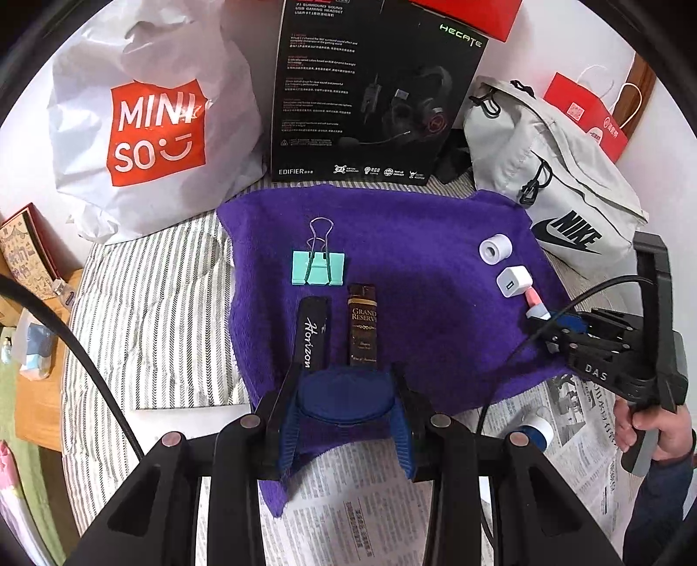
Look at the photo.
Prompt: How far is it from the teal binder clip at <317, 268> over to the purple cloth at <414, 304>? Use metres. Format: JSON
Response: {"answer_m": 0.087}

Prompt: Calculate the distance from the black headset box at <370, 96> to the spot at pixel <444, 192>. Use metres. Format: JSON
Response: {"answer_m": 0.183}

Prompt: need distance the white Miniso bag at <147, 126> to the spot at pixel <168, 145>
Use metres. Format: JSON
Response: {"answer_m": 0.025}

